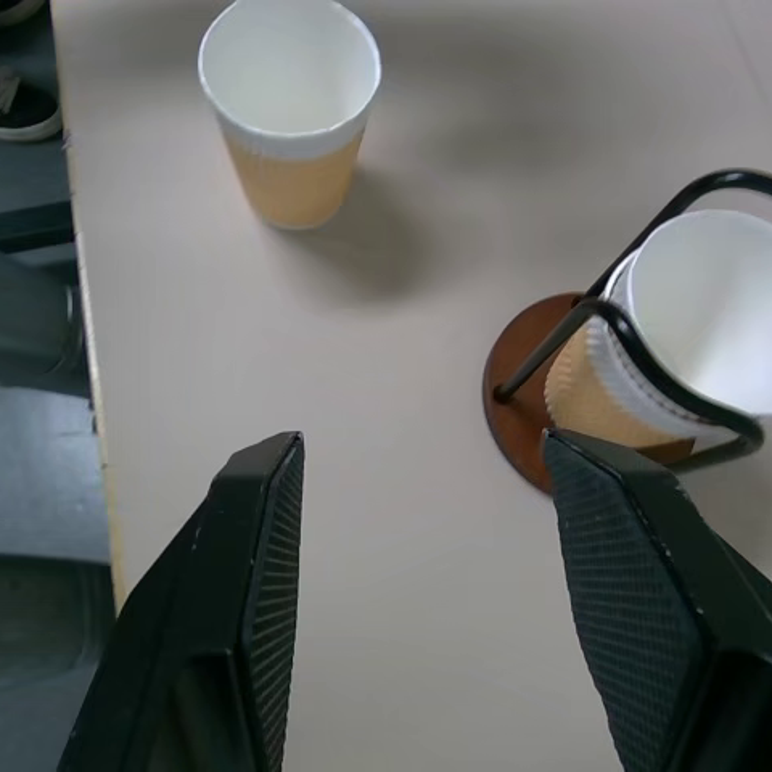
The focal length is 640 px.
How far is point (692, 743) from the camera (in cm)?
6.4
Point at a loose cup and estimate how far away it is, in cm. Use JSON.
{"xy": [288, 106], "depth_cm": 30.2}
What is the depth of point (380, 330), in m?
0.323
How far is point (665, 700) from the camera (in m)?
0.066
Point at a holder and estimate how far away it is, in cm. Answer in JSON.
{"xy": [520, 396], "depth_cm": 31.2}
